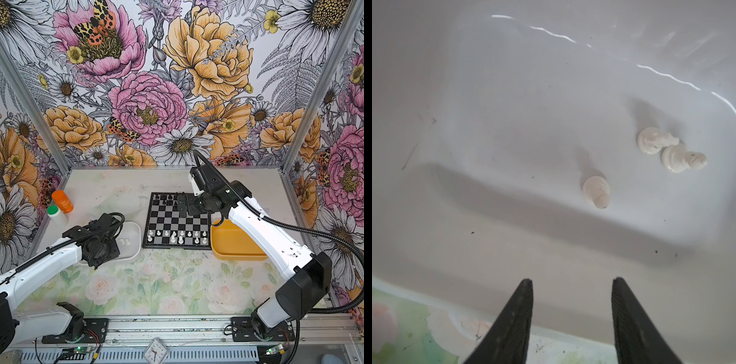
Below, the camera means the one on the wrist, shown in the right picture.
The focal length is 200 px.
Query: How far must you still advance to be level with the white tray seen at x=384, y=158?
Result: 4.8 cm
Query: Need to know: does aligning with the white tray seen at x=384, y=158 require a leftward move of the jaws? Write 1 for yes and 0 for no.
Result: 1
